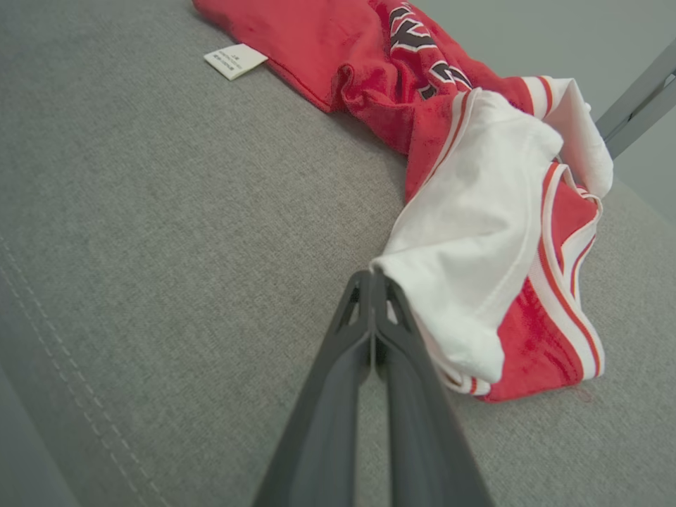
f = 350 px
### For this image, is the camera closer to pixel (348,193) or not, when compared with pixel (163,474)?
No

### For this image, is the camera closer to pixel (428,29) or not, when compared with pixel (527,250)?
No

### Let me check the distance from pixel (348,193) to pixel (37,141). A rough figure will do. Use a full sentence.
Taking depth into account, pixel (348,193) and pixel (37,141) are 16 cm apart.

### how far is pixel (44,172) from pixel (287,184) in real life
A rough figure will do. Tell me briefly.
Straight-line distance, pixel (287,184) to pixel (44,172): 12 cm.

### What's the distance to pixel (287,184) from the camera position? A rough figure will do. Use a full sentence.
From the lens, pixel (287,184) is about 19 cm away.

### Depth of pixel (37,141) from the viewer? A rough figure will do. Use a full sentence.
The image puts pixel (37,141) at a depth of 18 cm.

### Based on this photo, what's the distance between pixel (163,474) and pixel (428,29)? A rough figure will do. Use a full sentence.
In the real scene, pixel (163,474) and pixel (428,29) are separated by 32 cm, point to point.

